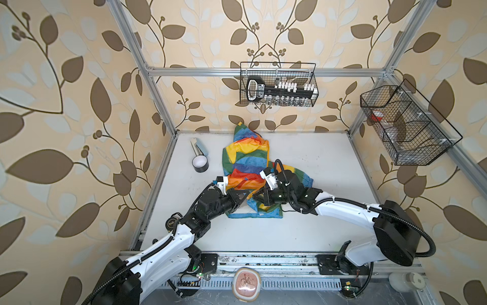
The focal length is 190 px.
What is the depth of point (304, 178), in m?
1.00
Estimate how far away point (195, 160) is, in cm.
105.2
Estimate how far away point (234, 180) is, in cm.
97.8
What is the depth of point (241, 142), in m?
1.10
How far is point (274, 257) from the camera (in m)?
0.78
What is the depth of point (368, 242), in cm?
54.8
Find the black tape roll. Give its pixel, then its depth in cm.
(200, 163), 107.7 cm
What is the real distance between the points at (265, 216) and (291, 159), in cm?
37.9
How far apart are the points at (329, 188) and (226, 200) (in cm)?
56.0
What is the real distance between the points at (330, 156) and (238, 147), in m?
0.55
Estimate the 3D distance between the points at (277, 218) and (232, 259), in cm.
25.8
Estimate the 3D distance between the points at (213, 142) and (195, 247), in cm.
64.8
